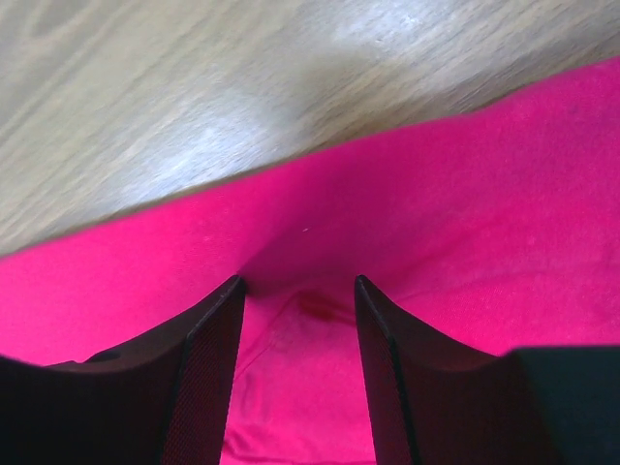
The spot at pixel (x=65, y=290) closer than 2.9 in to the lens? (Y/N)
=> N
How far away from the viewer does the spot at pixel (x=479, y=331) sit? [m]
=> 0.163 m
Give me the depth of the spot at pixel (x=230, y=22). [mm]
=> 134 mm
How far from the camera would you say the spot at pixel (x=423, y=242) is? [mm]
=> 151 mm
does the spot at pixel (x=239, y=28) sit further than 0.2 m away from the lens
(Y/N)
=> N
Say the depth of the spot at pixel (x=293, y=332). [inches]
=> 6.7 in
